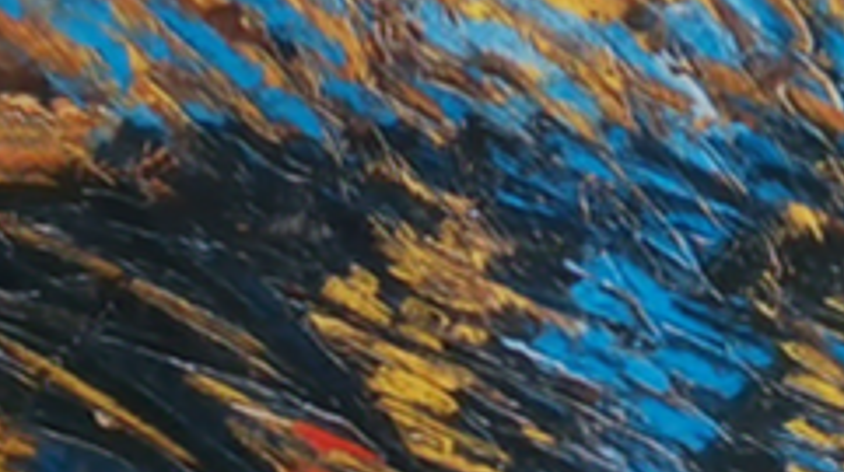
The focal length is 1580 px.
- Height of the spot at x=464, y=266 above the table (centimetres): 0.0
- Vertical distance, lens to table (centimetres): 44.8
